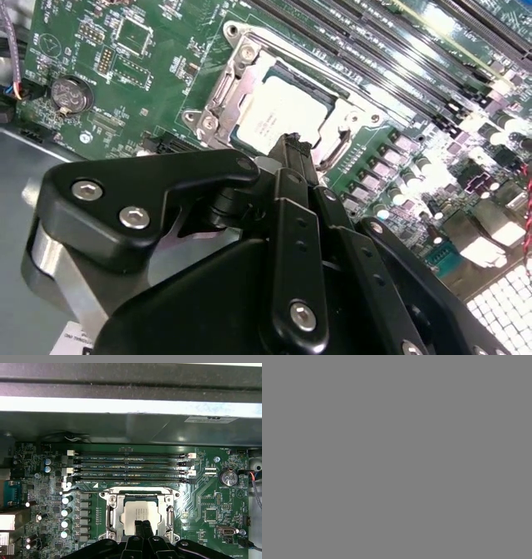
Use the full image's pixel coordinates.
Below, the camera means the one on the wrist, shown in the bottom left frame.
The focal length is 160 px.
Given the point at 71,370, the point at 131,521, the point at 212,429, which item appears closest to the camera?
the point at 71,370

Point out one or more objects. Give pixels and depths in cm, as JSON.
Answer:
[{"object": "cpu cover", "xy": [112, 514], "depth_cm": 19.7}]

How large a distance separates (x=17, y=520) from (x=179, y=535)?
192mm

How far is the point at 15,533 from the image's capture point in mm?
182

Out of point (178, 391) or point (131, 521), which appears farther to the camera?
point (131, 521)

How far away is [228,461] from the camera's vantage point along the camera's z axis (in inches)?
8.31

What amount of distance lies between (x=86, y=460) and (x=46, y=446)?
54mm

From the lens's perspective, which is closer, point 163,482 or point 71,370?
point 71,370

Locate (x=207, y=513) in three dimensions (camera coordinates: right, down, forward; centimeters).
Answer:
(9.9, 6.6, 20.8)

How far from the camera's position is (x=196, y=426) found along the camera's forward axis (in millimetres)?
121

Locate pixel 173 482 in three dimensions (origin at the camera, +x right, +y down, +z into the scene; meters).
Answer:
(0.054, 0.025, 0.206)

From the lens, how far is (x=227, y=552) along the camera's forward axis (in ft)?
0.682

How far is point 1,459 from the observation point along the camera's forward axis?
15.2 cm

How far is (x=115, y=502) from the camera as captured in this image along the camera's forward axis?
0.199 metres

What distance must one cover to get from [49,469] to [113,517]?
96 mm

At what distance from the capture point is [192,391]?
5.8cm

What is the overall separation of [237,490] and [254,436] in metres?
0.089

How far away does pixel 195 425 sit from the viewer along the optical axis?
117 millimetres
